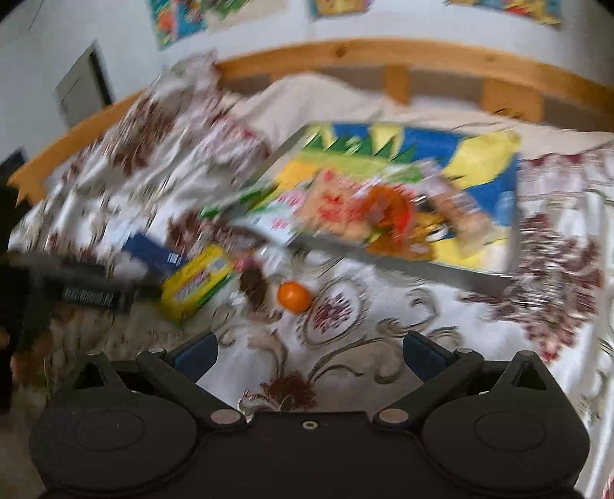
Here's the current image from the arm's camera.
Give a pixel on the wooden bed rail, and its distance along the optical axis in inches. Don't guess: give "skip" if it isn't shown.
383,52, 16 in
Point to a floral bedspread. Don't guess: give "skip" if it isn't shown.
383,338
